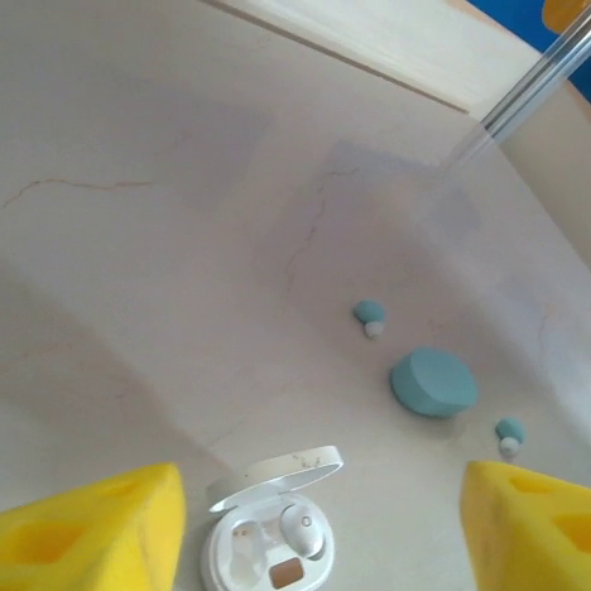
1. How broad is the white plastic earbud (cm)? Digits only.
1.6
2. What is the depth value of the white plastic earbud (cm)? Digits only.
20.7
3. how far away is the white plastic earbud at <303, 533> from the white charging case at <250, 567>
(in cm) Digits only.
2.6
